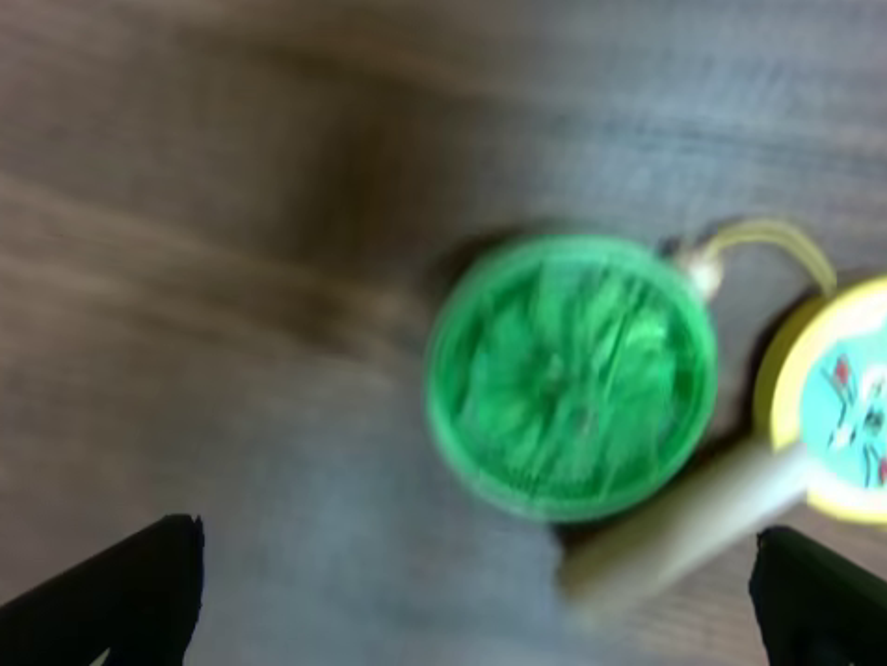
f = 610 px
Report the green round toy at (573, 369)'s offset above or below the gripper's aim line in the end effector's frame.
up: 0.8 inches

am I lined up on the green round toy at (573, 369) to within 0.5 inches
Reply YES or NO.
NO

